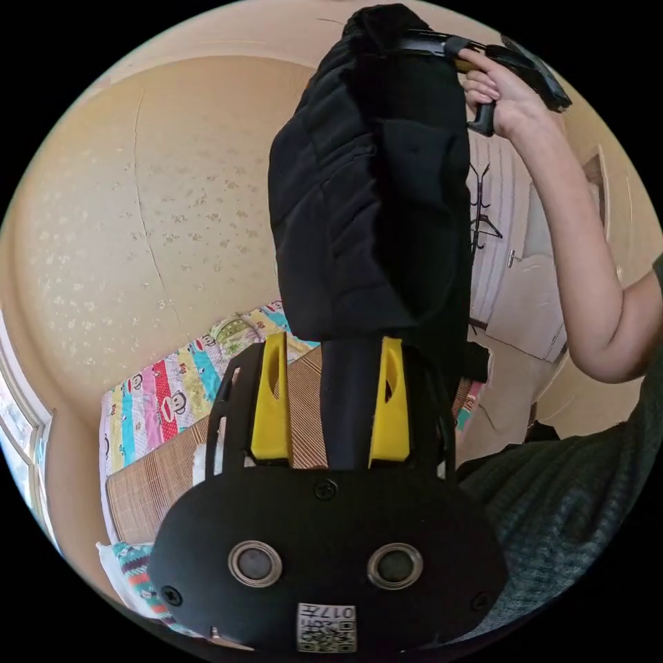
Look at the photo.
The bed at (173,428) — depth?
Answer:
Around 63.9 centimetres.
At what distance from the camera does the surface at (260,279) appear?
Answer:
About 140.1 centimetres from the camera.
